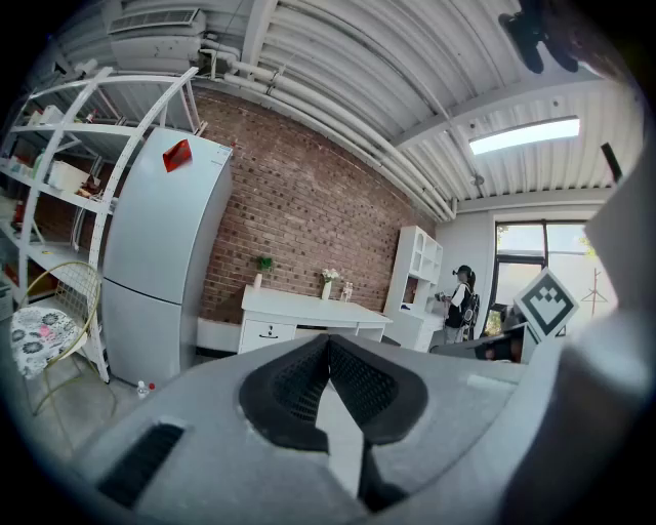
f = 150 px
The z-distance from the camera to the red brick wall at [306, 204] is 1.51 meters.
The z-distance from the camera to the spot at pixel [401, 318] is 1.80 meters.
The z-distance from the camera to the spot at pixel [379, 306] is 2.11 meters.
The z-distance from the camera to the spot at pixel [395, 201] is 2.18 meters.
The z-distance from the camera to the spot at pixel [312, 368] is 0.08 meters.
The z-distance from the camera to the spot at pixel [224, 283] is 1.18 meters.
